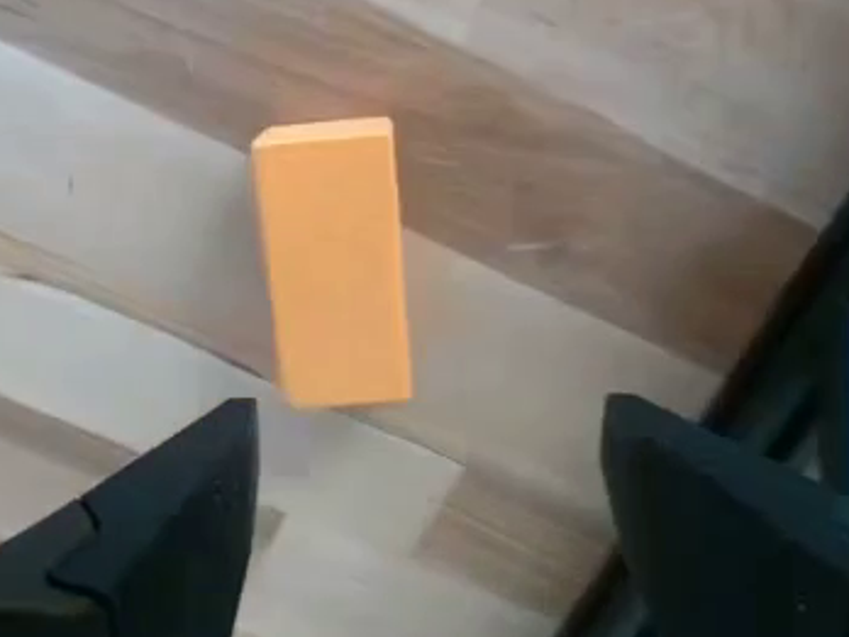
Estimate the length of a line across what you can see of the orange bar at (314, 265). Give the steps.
Real span ≈ 3.0 cm
Edge pixels: (265, 270), (403, 258)
Apparent span = √((403 − 265)² + (270 − 258)²) = 139 px
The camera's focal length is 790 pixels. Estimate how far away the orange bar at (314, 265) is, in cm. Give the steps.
Distance = focal length × real span ÷ apparent span = 790 × 3.0 ÷ 139 = 17.1 cm
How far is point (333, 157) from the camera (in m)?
0.163
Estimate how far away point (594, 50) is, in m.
0.183
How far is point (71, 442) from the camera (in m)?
0.219
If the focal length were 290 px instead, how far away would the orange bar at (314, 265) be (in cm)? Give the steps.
Distance = focal length × real span ÷ apparent span = 290 × 3.0 ÷ 139 = 6.3 cm
